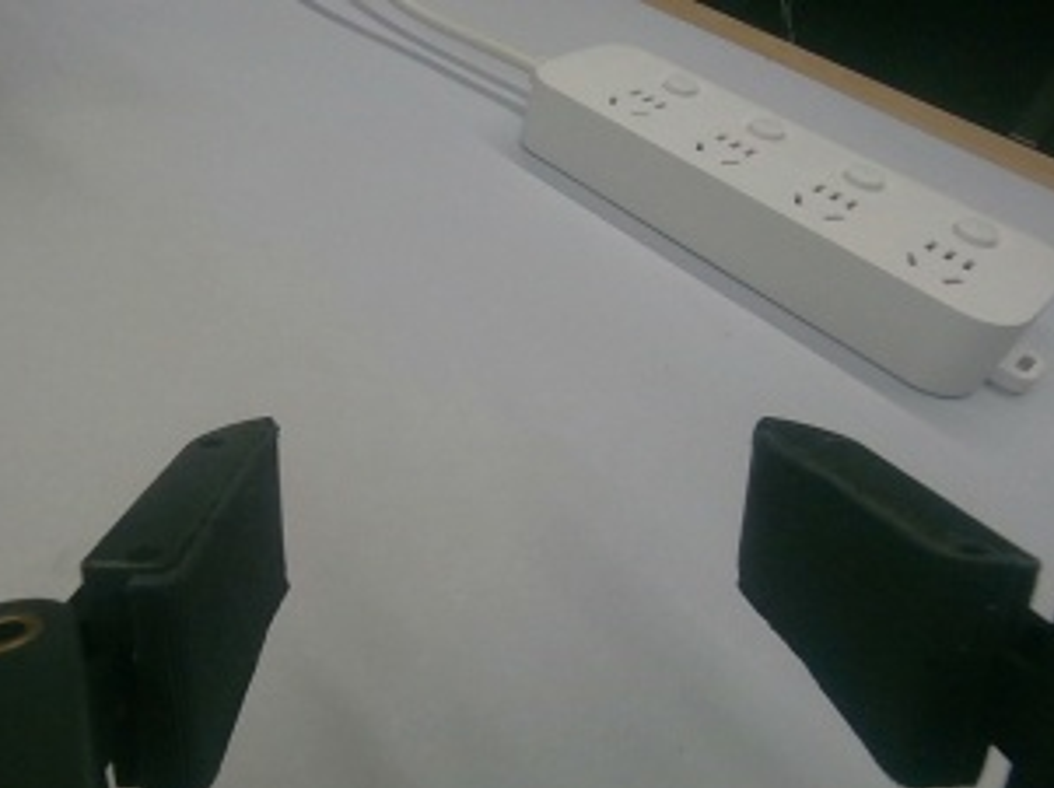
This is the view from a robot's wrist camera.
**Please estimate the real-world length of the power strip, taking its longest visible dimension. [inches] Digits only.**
7.4

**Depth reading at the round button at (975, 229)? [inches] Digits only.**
10.0

